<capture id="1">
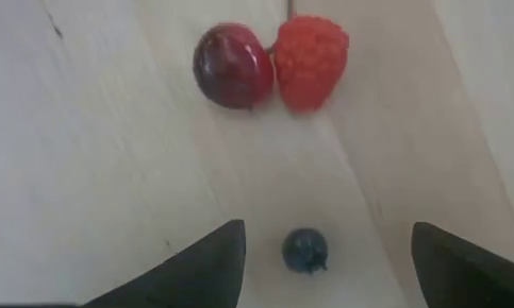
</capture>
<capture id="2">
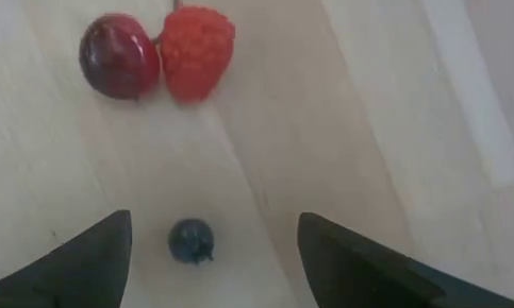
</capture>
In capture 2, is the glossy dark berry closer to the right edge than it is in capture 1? No.
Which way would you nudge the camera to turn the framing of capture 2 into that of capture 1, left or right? Left.
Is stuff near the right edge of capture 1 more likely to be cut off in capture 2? No.
